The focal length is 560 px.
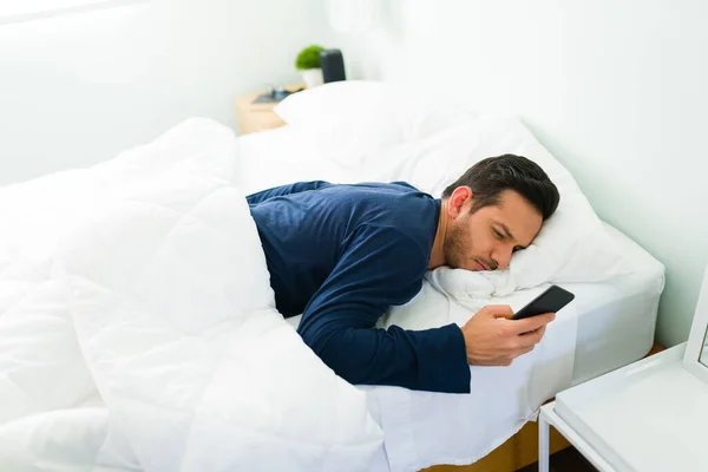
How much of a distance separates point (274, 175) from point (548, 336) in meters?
0.96

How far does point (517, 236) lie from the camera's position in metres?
1.14

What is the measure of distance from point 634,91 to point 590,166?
0.22m

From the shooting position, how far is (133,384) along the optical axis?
2.85 feet

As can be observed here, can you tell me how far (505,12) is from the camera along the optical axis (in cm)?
146

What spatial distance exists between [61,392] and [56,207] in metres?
0.70

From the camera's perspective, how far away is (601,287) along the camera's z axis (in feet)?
3.81

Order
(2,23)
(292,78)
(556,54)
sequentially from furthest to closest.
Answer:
1. (292,78)
2. (2,23)
3. (556,54)

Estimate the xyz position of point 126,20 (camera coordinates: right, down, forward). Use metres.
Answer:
(-0.99, -0.94, 2.45)

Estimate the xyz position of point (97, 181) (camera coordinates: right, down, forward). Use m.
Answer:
(-0.72, -0.15, 1.57)

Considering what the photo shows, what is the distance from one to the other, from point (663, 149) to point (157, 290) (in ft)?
3.35

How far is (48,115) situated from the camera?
247 centimetres

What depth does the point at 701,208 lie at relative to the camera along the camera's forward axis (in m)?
1.09

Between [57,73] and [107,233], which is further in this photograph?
[57,73]

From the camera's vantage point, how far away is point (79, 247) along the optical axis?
101 centimetres

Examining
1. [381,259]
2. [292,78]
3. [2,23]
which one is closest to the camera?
[381,259]

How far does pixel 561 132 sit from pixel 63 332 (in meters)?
1.18

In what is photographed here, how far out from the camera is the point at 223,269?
107 centimetres

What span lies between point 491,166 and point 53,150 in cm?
212

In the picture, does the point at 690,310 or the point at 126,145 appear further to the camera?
the point at 126,145

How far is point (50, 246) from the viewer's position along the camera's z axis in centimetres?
116

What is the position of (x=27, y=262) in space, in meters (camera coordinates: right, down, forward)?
(-0.67, 0.05, 1.15)

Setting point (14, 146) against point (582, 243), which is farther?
point (14, 146)
